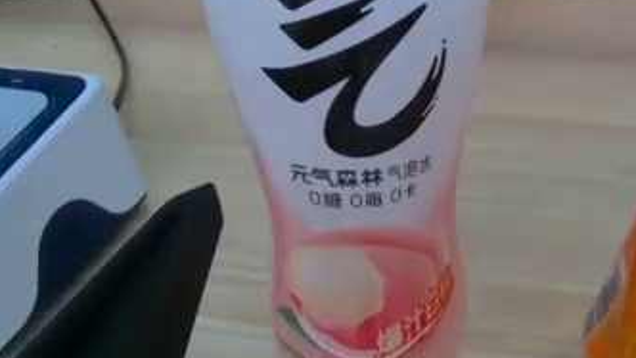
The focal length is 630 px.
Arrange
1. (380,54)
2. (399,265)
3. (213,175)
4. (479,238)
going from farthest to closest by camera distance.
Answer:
(213,175) > (479,238) > (399,265) > (380,54)

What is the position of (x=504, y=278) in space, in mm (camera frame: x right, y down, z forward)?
(79, 42, 255)

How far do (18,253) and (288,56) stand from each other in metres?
0.16

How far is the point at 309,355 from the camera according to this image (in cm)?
18.6

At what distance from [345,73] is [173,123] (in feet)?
0.89

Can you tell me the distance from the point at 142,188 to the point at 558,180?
0.20 metres

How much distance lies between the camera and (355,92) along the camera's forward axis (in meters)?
0.13

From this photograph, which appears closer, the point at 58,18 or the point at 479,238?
the point at 479,238

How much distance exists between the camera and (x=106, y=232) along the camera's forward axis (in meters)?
0.29

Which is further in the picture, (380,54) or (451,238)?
(451,238)

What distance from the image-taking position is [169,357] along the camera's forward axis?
0.10 meters

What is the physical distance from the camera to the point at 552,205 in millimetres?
287

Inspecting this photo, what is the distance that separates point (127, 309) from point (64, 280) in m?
0.19

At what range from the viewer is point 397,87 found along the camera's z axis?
132 millimetres

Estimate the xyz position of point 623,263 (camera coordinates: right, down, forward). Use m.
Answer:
(0.089, 0.024, 0.169)

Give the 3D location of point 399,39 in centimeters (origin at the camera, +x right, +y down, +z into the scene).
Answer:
(1.7, -2.8, 12.6)

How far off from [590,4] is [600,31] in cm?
4.7

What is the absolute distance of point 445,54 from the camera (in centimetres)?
13.3

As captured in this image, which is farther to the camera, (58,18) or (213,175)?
(58,18)

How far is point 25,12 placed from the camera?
552 millimetres

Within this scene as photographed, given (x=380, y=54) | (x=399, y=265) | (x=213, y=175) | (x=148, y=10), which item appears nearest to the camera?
(x=380, y=54)

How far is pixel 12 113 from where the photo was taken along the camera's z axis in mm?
270

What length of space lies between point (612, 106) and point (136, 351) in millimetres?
338
